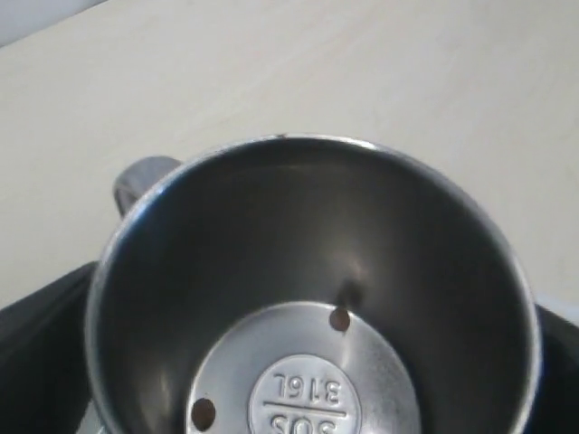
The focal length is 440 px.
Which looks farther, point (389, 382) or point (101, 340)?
point (389, 382)

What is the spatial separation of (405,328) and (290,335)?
3.0 cm

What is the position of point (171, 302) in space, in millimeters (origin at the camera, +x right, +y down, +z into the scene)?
(-27, 25, 106)

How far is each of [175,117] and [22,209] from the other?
0.292 ft

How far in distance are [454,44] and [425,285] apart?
9.41 inches

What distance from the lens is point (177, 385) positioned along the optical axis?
108 mm

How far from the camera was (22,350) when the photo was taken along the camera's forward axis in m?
0.07

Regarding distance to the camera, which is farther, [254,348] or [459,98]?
[459,98]

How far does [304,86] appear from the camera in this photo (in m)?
0.27

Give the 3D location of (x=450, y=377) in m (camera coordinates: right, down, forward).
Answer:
(0.037, 0.041, 0.103)

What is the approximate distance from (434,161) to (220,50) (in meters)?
0.16

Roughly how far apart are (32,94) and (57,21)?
0.10 m

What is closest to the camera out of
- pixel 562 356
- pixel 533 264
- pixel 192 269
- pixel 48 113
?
pixel 562 356

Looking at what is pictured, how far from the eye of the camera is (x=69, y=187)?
21.5 cm

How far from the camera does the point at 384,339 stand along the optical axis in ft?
0.39

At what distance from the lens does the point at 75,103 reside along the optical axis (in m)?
0.26

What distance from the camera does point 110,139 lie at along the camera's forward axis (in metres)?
0.24

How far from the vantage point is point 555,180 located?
214mm

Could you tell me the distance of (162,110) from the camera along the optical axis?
25.4cm

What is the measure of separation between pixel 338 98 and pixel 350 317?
0.547ft

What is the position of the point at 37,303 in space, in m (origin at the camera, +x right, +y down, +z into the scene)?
(-0.047, 0.020, 0.084)

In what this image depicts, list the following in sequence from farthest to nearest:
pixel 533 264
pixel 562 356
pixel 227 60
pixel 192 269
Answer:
pixel 227 60 > pixel 533 264 > pixel 192 269 > pixel 562 356

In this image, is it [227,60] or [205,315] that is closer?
[205,315]
